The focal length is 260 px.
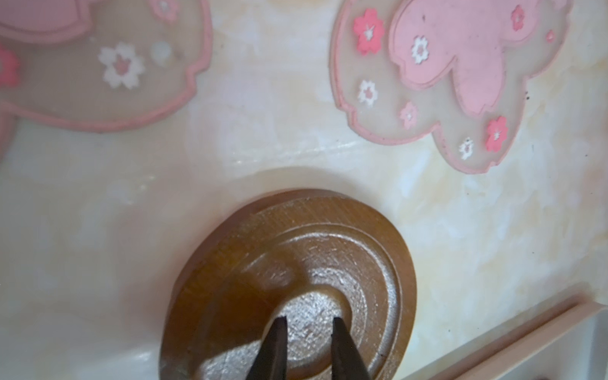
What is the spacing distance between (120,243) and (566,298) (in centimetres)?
29.8

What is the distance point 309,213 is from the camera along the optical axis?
0.299ft

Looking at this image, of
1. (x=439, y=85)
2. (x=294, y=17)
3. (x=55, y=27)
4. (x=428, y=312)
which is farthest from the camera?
(x=428, y=312)

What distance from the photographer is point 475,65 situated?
0.406 ft

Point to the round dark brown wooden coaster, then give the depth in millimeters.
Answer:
(364, 244), 102 millimeters

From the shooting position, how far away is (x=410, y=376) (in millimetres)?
149

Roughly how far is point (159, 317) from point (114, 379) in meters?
0.023

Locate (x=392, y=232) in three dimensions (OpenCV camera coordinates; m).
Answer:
(0.038, 0.016, 0.108)

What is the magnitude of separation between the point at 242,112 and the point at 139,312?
72 millimetres

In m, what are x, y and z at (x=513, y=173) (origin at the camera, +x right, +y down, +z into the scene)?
(0.124, -0.009, 0.148)

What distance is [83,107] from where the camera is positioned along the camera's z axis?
0.075m

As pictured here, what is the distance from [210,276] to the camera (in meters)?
0.083

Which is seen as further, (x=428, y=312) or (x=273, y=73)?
(x=428, y=312)

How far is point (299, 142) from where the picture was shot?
10.0 cm

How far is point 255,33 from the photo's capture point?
0.087 meters

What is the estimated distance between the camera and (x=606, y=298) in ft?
0.746

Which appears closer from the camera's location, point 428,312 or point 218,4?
point 218,4

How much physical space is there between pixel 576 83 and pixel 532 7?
2.45 inches
